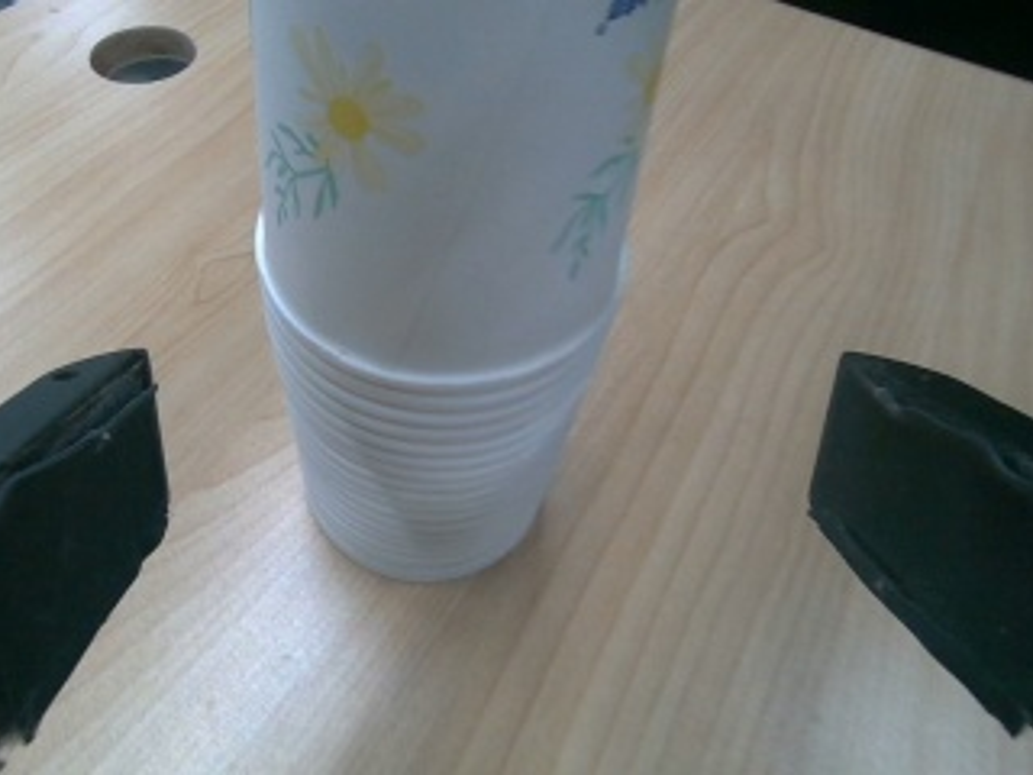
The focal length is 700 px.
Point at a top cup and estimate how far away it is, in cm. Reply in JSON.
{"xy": [453, 114], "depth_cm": 8.5}
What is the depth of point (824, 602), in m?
0.201
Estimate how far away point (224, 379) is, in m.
0.233
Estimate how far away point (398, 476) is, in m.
0.144
